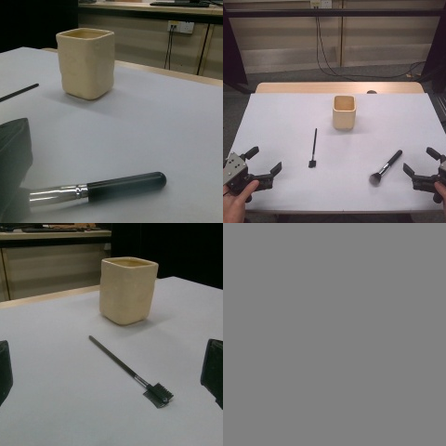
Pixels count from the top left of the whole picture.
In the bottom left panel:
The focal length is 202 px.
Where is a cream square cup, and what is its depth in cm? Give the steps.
Position in the image: (127, 290)
Endpoints: (99, 288), (153, 293)
Apparent size = sqrt((153 - 99)^2 + (293 - 288)^2) = 54 px
Physical size ≈ 9.9 cm
Distance = focal length * physical size / apparent size = 202 * 9.9 / 54 = 37.0 cm
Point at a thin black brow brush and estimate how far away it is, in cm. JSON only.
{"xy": [131, 372], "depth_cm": 26.3}
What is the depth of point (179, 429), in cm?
19.5
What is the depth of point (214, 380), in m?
0.075
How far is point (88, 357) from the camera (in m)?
0.294
